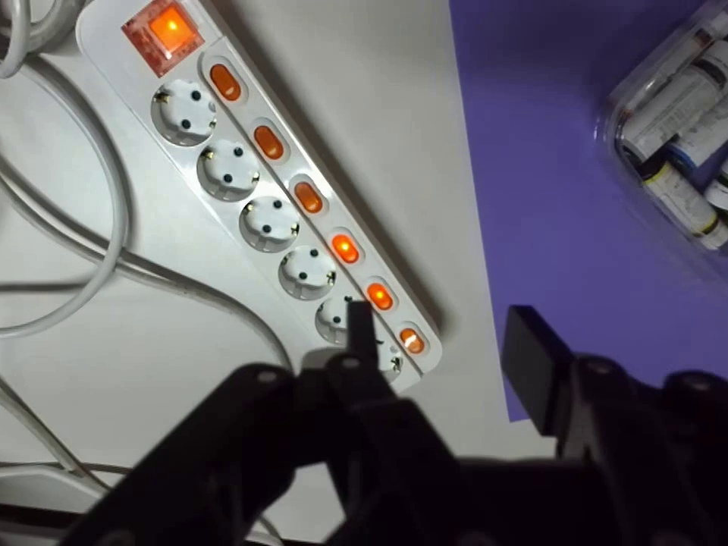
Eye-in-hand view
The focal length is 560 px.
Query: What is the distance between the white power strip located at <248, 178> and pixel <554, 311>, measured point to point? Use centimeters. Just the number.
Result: 25.2
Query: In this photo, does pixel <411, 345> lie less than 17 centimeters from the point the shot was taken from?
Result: No.
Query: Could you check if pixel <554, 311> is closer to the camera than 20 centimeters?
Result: No.
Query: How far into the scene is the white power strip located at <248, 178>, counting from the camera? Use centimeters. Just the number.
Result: 36.3
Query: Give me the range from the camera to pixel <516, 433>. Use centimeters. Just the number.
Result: 48.1
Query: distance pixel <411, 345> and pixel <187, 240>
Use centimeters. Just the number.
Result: 17.9
